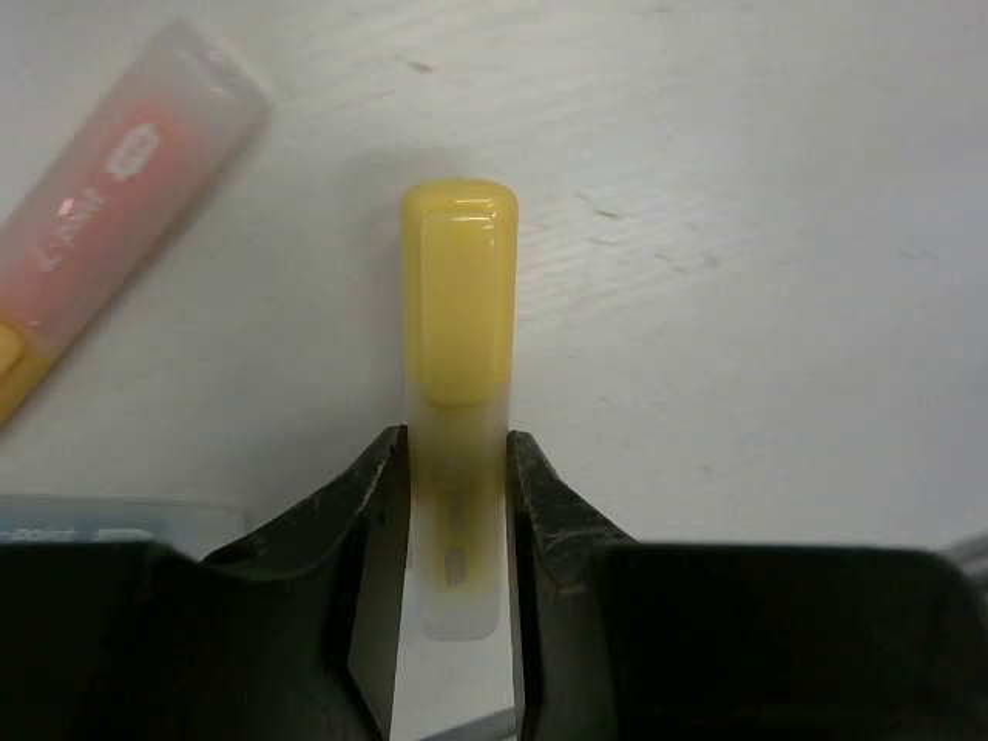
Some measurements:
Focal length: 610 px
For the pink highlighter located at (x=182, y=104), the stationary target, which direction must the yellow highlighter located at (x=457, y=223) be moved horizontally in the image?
Left
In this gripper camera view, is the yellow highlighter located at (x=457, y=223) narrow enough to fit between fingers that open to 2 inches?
Yes
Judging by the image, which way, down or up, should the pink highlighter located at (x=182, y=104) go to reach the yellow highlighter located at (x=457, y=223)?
Down
